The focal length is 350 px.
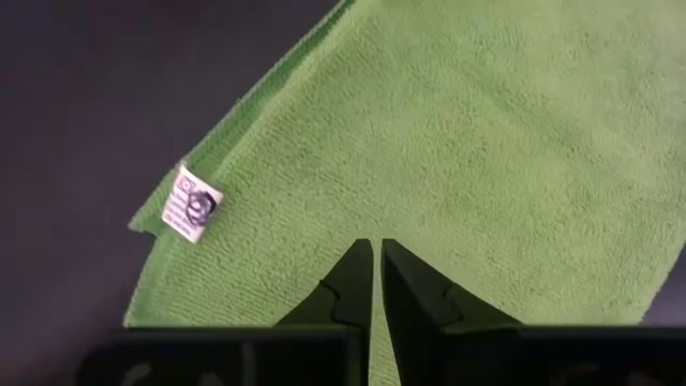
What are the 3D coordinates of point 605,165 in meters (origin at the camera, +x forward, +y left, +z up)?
(0.160, -0.121, 0.014)

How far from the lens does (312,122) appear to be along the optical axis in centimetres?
13.7

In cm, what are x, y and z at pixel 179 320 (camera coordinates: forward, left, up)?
(12.8, 6.2, -4.6)

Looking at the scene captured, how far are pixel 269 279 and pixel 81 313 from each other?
2.63 inches

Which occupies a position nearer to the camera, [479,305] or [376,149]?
[479,305]

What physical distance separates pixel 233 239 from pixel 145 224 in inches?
1.26

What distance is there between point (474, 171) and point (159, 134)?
0.418 feet

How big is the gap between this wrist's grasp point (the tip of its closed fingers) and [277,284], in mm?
47

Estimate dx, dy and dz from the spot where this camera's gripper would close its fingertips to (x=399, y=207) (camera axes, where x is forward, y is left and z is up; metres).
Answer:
(0.034, -0.012, 0.014)

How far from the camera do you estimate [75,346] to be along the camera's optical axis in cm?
12.2

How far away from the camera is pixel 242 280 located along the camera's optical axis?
0.435ft

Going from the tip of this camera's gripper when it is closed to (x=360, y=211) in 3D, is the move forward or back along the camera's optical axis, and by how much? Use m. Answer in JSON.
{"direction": "forward", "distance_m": 0.031}

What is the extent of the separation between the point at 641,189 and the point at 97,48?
9.47 inches

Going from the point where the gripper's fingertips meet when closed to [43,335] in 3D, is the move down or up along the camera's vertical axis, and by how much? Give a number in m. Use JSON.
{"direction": "down", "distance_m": 0.030}

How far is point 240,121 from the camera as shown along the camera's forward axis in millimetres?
134

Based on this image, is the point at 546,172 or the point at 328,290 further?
the point at 546,172

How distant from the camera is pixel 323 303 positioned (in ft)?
0.213

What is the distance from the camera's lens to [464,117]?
0.149 meters

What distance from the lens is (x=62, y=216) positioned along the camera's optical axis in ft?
0.403

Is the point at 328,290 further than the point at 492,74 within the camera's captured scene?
No

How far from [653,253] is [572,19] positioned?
0.117 m

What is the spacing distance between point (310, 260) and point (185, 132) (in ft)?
0.223

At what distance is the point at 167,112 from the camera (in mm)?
129

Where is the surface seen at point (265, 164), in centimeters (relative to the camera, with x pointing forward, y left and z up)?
(13.4, 3.1, 1.2)

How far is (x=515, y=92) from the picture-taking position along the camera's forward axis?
153 millimetres
